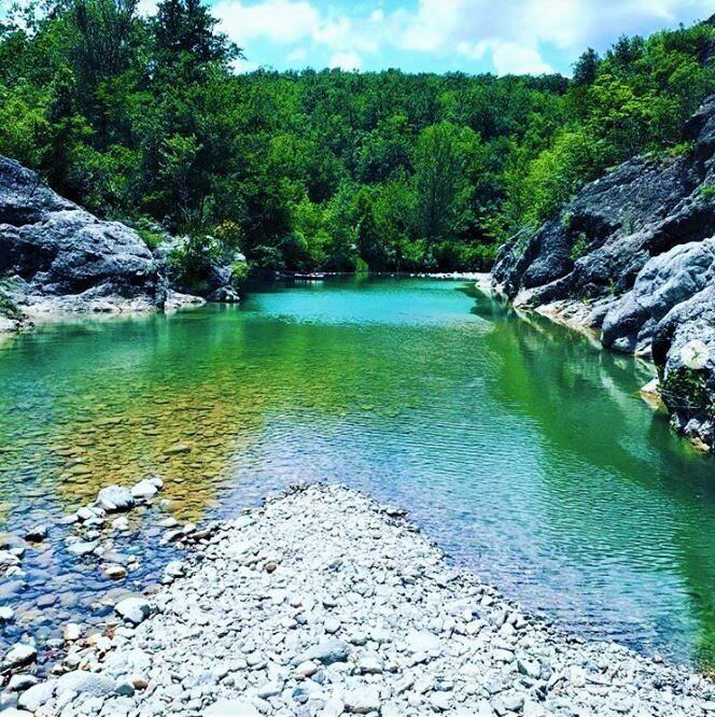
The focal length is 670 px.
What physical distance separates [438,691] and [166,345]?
2884 centimetres

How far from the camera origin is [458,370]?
1139 inches

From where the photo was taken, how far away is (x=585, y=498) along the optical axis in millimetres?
15156

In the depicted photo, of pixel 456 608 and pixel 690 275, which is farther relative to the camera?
pixel 690 275

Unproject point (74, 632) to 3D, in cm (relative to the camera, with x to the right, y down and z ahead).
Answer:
(-391, 379, 922)

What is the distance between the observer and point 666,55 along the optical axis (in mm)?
69438

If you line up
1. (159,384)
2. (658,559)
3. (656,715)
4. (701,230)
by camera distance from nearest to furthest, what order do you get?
(656,715), (658,559), (159,384), (701,230)

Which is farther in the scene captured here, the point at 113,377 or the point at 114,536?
the point at 113,377

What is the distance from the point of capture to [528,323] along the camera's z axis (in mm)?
46312

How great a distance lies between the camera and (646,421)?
21.6 m

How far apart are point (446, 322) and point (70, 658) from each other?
38.5 meters

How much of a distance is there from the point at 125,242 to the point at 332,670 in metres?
46.8

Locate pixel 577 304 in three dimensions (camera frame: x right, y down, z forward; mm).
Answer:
(15934, -3935, 48219)

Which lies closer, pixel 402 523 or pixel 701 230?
pixel 402 523

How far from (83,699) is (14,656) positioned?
5.28 feet

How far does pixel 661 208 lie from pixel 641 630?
41361 mm

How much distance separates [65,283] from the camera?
46.4 m

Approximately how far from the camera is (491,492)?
15328 millimetres

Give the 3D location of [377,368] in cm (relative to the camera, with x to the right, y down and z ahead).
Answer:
(87, 44, 2895)

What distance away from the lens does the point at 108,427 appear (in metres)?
19.1

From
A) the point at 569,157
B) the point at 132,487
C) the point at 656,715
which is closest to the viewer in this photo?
the point at 656,715

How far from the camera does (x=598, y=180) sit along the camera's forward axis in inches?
2092

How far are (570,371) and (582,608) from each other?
2034 centimetres
